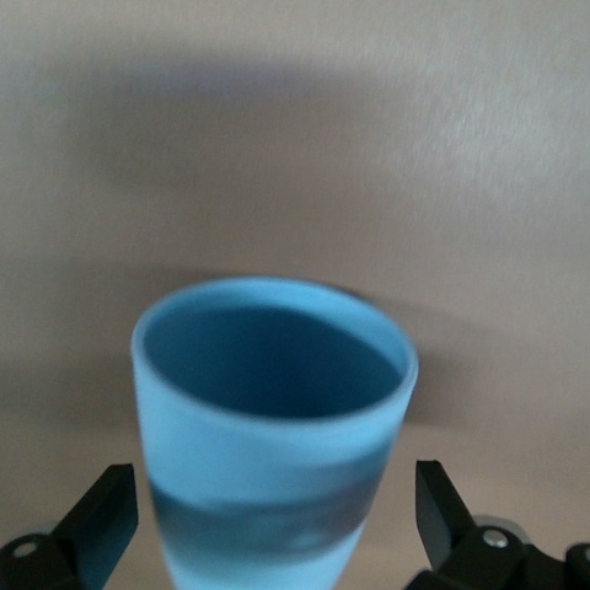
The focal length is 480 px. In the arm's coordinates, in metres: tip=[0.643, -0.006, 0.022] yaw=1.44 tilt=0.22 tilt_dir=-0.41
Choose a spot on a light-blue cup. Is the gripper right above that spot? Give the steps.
Light-blue cup: pixel (275, 381)
Where the gripper would land: (276, 470)
Offset right in the image ≈ -0.002 m
Offset up in the image ≈ 0.023 m
Image right, in the arm's axes = (cos(yaw), sin(yaw)) = (cos(1.44), sin(1.44)) = (0.130, 0.991)
Image up, in the arm's axes = (-sin(yaw), cos(yaw)) = (-0.991, 0.130)
Move = offset right × image right + offset up × image up = -0.002 × (0.130, 0.991) + 0.023 × (-0.991, 0.130) = (-0.023, 0.001) m
Target = tip + move = (0.643, -0.006) + (-0.023, 0.001) = (0.620, -0.005) m
Distance to move = √((-0.023)² + 0.001²) = 0.023 m
Lined up (within 0.02 m)? 0.023 ≥ 0.02, so no
